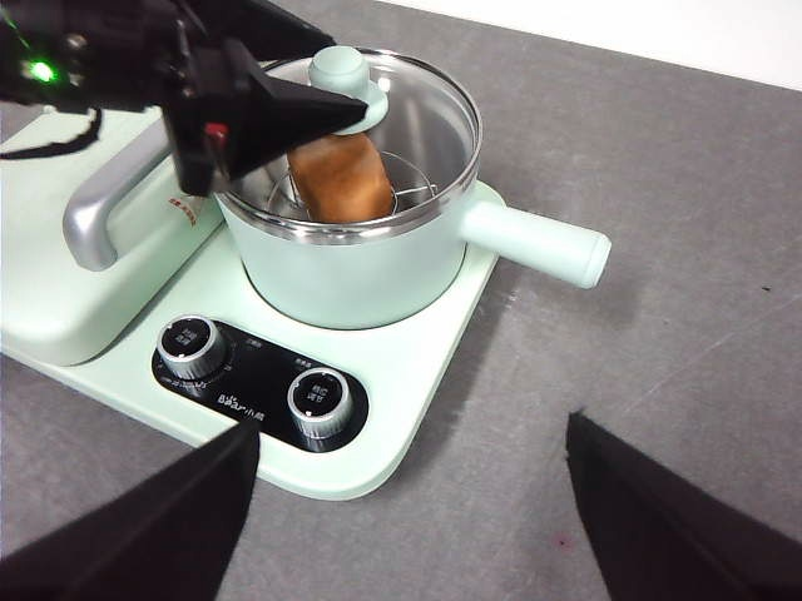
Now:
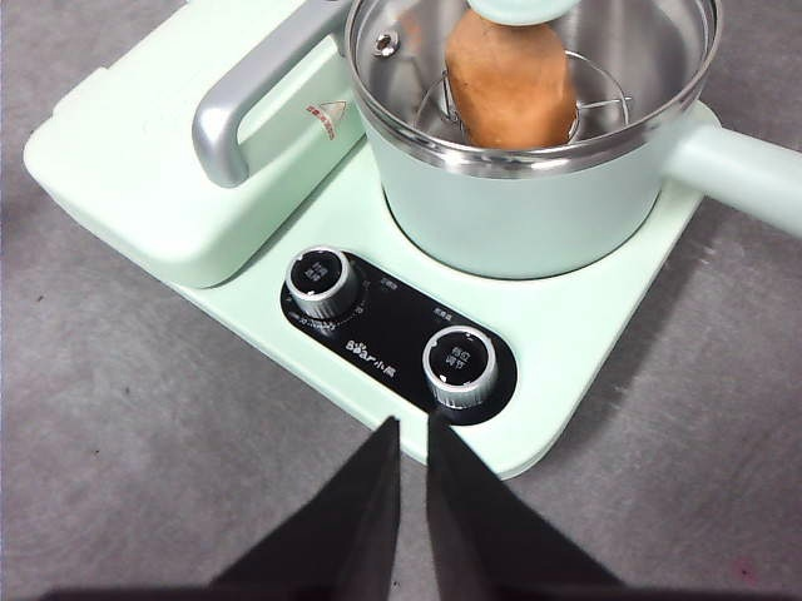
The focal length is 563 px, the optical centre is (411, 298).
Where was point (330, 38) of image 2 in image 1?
hidden
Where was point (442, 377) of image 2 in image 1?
[306, 412]
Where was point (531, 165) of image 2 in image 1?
[361, 234]
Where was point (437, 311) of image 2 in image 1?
[298, 361]
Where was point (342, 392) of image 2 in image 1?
hidden
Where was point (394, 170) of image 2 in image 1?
[251, 246]
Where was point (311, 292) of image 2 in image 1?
[181, 355]
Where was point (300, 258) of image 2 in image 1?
[170, 327]
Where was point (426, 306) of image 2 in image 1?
[288, 357]
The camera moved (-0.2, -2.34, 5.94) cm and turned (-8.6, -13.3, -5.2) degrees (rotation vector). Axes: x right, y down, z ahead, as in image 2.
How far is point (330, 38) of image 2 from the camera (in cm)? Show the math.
Match in image 1: hidden, so can't triangulate
Depth ≈ 32.7 cm
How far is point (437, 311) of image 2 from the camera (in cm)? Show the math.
Match in image 1: (298, 361)
Lens distortion: small
Corrected for the turn = (298, 361) rotated by (8.6, 13.3, 5.2) degrees = (429, 271)
Shift in y = 271 - 311 = -40 px
Pixels from centre = 271 - 298 = -27 px
Depth = (focal length · move down - pixels from centre · move ahead) / shift = (563 · (-2.34) - (-27) · 5.94) / (-40) = (-1317.42 - (-160.38)) / (-40) = -1157.04 / (-40) = 28.9 cm
